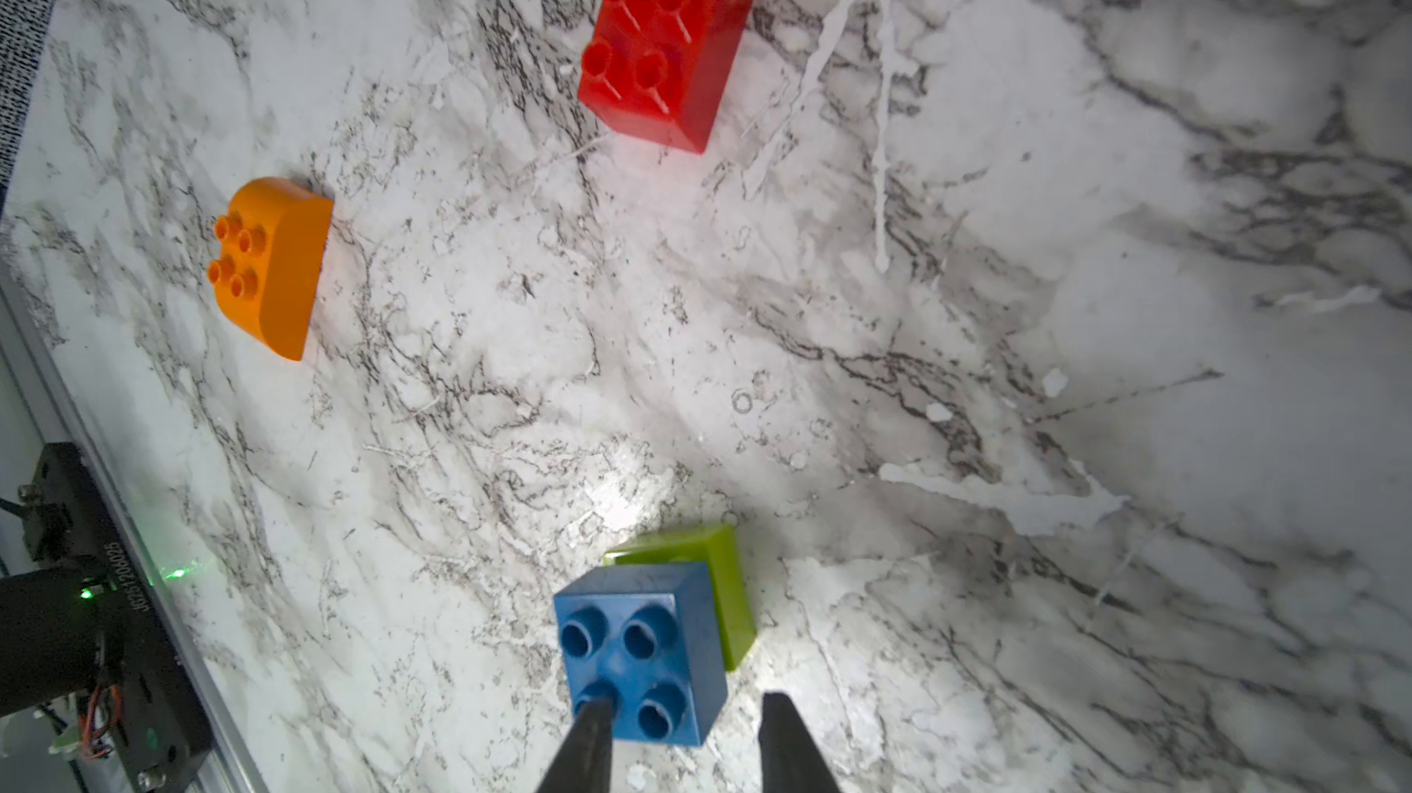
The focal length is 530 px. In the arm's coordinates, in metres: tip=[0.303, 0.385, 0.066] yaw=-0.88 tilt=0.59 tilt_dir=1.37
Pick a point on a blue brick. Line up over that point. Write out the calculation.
Blue brick: pixel (639, 630)
Spot straight below the gripper: (726, 676)
Gap right in the picture ≈ -0.016 m
Gap up in the picture ≈ 0.011 m
Picture right, in the arm's axes = (cos(yaw), sin(yaw)) = (cos(-0.88), sin(-0.88)) = (0.637, -0.771)
Picture up, in the arm's axes = (-sin(yaw), cos(yaw)) = (0.771, 0.637)
Move = gap right * picture right + gap up * picture up = -0.016 * (0.637, -0.771) + 0.011 * (0.771, 0.637) = (-0.002, 0.019) m
Target = tip + move = (0.303, 0.385) + (-0.002, 0.019) = (0.301, 0.404) m
Distance to move = sqrt((-0.002)^2 + 0.019^2) = 0.019 m
Lined up already (within 0.02 m)? 0.019 < 0.02, so yes
